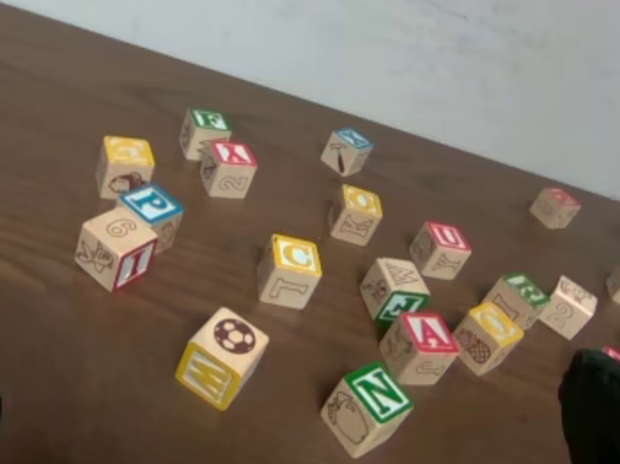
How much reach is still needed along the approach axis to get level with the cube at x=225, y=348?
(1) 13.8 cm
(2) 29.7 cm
(1)
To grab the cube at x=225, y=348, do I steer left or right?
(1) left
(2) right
(1)
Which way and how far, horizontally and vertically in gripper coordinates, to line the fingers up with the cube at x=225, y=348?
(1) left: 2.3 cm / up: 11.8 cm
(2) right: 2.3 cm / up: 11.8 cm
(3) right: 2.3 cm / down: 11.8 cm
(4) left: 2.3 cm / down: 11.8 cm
(4)
